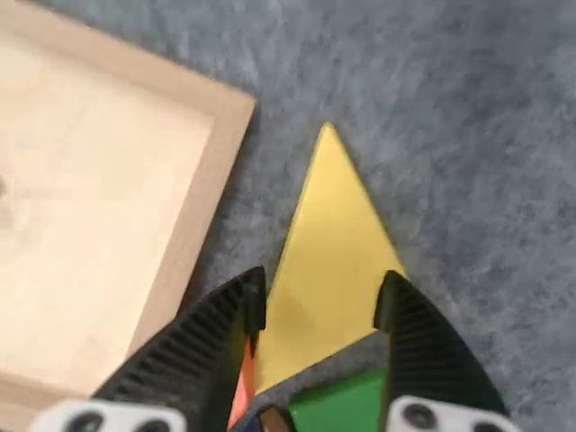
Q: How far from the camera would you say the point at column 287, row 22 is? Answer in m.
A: approximately 0.134 metres
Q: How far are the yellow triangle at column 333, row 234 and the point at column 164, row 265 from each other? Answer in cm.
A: approximately 5.7 centimetres
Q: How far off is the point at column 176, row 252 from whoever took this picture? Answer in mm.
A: approximately 133 millimetres
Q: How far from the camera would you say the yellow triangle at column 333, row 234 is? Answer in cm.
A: approximately 13.8 centimetres
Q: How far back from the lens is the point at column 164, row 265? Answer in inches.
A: approximately 5.3 inches
